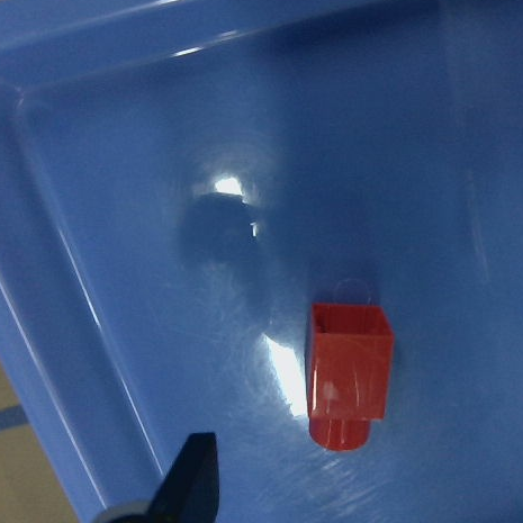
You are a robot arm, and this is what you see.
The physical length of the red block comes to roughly 0.062 m.
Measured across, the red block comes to 0.033 m.
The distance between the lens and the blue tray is 0.205 m.
